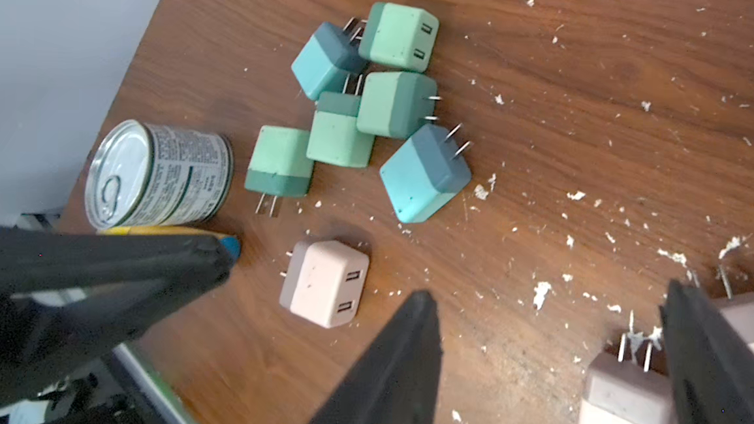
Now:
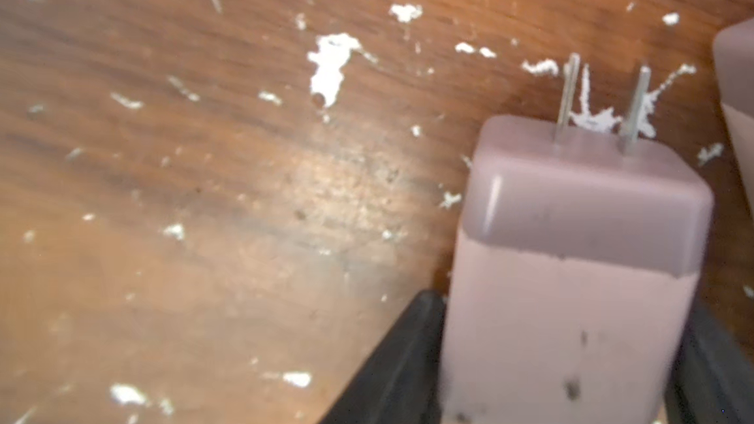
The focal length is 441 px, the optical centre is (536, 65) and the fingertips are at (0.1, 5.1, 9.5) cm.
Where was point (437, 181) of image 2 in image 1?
[572, 350]
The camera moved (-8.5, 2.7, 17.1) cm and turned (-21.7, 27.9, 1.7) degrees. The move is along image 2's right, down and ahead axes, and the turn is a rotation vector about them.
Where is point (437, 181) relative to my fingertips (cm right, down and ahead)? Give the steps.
Match in image 1: (572, 350)
Lens distortion: small
With the camera's turn undone = (572, 350) rotated by (21.7, -27.9, -1.7) degrees = (362, 164)
Shift in x = 362 - 437 = -75 px
Pixels from centre = 362 - 536 = -174 px
Depth = (focal length · move right - pixels from centre · move ahead) / shift = (441 · (-8.5) - (-174) · 17.1) / (-75) = (-3748.5 - (-2975.4)) / (-75) = -773.1 / (-75) = 10.3 cm
Right of the camera ≈ -2.3 cm
Down from the camera ≈ 2.5 cm
From the fingertips = (right, down, depth) - fingertips = (-2.3, 2.5, 10.3) - (0.1, 5.1, 9.5) = (-2.4, -2.6, 0.8) cm
Between the fingers? no
